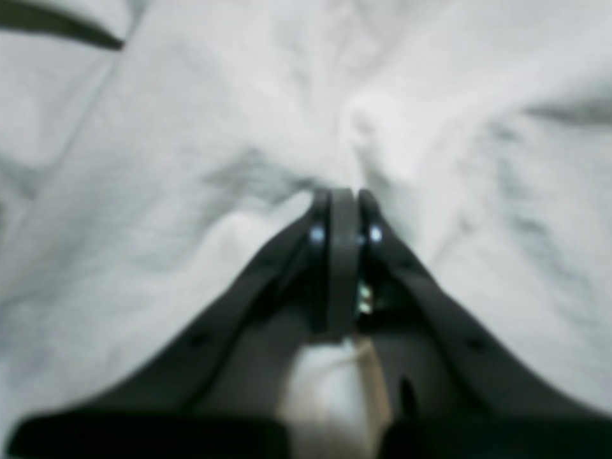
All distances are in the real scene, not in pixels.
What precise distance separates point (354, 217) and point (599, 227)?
97mm

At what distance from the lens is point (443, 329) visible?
6.5 cm

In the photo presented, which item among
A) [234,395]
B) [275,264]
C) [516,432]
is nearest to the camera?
[516,432]

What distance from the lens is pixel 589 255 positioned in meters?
0.119

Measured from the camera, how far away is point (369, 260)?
96mm

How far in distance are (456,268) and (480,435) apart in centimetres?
9.7

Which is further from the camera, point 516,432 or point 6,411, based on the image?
point 6,411

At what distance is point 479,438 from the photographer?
0.120ft

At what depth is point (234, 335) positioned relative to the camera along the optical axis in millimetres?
66

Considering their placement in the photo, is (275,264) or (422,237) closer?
(275,264)

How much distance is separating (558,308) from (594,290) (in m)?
0.015

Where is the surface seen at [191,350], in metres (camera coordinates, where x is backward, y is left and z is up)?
(-0.063, 0.020, -0.021)

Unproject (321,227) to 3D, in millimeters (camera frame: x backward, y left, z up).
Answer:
(-99, -5, 0)

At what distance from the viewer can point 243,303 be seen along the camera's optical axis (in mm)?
75

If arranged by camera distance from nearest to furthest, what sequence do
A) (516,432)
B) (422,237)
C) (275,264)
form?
(516,432)
(275,264)
(422,237)

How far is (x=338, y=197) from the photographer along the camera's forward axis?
0.356ft

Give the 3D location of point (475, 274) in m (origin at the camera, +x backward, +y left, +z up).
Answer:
(-0.126, -0.064, -0.017)

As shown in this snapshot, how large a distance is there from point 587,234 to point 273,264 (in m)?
0.117

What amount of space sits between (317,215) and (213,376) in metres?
0.057

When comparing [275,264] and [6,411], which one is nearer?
[275,264]

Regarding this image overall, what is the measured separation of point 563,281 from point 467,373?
0.096 m

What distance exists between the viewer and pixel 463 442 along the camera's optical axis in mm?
36

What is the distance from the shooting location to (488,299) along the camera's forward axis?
12.4cm
